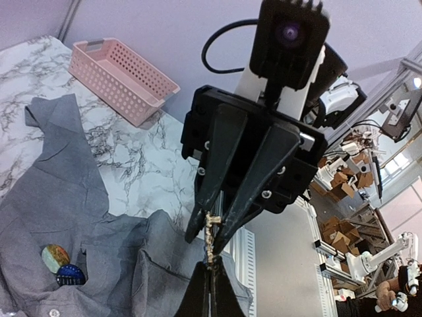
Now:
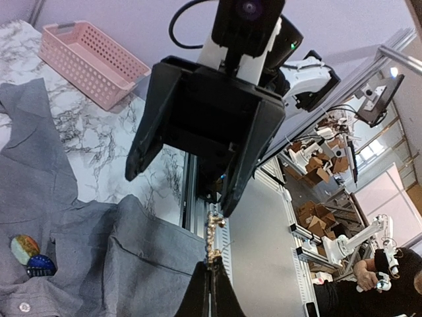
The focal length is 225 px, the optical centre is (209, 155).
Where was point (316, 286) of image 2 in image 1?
[338, 303]
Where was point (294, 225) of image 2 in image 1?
[318, 241]
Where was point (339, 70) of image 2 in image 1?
[363, 85]
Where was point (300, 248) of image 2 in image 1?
[324, 264]
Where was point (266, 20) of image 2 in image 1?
moved
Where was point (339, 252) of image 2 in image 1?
[362, 269]
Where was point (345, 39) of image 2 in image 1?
[368, 53]
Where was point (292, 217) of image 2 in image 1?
[316, 233]
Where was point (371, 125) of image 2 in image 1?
[395, 140]
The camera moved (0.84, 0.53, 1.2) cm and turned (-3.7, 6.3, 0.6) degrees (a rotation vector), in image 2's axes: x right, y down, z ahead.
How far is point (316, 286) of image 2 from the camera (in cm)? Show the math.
In image 1: (338, 303)
Lens distortion: too large to triangulate
Estimated depth ≈ 73.8 cm
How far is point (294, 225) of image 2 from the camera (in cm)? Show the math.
In image 1: (318, 241)
Lens distortion: too large to triangulate
Estimated depth ≈ 84.4 cm
